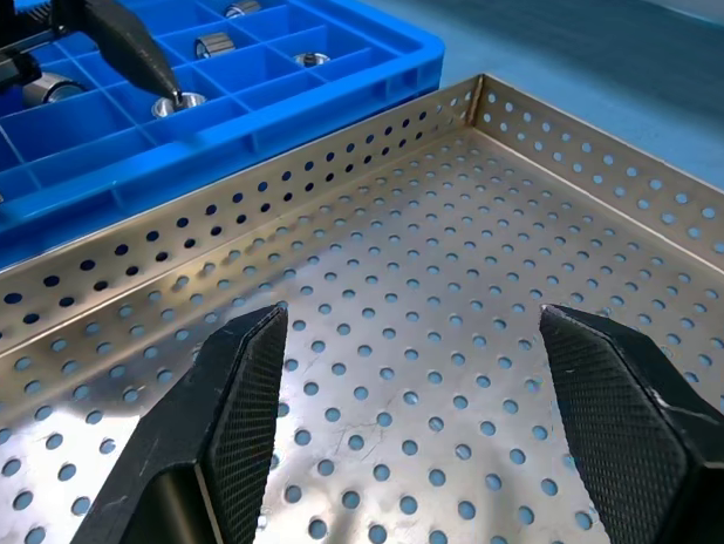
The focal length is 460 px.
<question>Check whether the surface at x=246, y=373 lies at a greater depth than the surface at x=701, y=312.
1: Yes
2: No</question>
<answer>2: No</answer>
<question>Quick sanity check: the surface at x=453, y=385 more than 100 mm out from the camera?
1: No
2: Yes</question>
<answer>2: Yes</answer>
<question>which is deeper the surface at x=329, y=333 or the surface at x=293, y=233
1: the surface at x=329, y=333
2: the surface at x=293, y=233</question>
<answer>2: the surface at x=293, y=233</answer>
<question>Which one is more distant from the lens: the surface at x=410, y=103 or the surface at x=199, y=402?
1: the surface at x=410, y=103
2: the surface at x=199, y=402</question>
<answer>1: the surface at x=410, y=103</answer>
